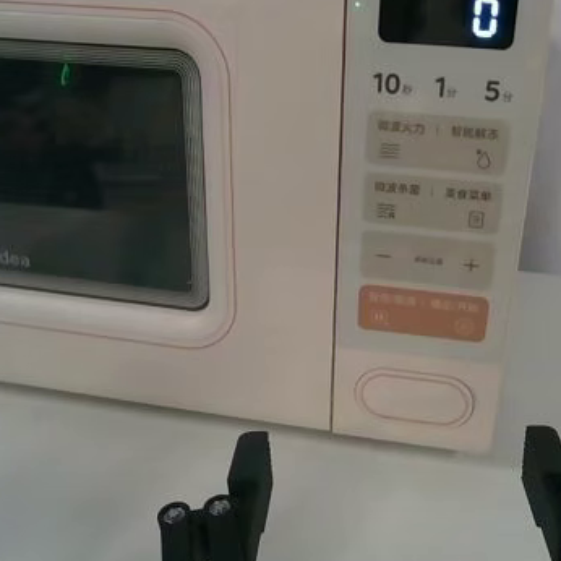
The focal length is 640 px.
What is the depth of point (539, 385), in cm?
39.4
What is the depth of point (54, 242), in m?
0.316
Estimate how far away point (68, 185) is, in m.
0.303
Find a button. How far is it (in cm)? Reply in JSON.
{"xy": [414, 398], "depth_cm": 30.3}
